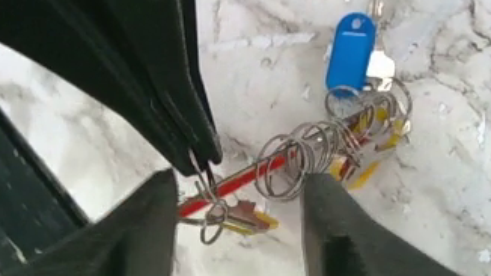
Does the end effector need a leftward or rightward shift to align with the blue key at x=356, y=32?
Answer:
Right!
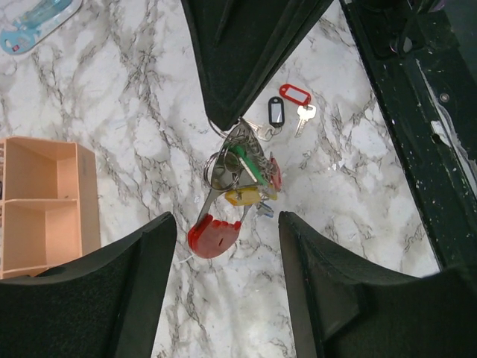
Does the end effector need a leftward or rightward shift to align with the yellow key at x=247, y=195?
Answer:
Right!
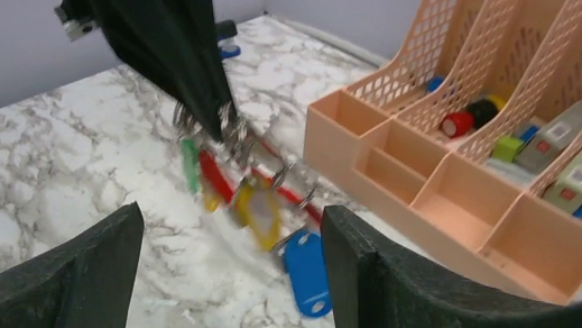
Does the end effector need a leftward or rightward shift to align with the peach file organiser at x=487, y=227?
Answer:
Right!
